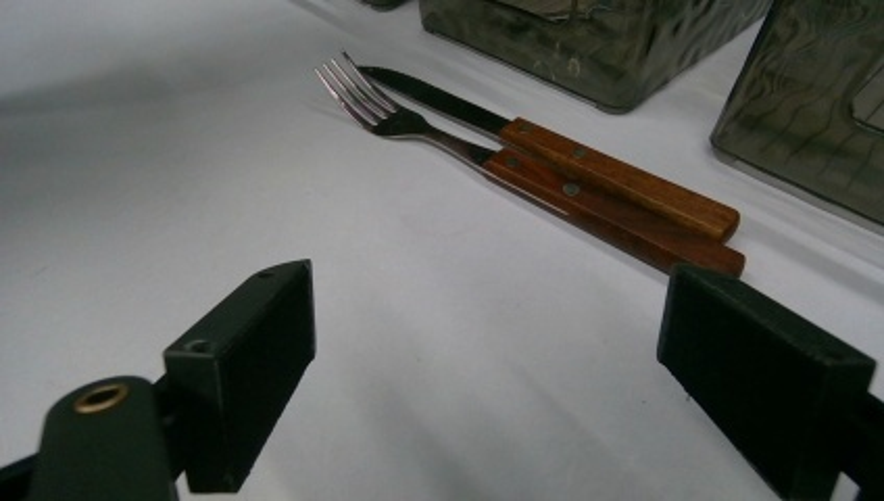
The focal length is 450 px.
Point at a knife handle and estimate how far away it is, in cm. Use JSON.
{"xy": [580, 161], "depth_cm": 17.6}
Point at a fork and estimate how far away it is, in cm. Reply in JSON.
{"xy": [639, 232], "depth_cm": 15.3}
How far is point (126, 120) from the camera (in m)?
0.24
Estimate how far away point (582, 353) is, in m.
0.14
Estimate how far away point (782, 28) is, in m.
0.14
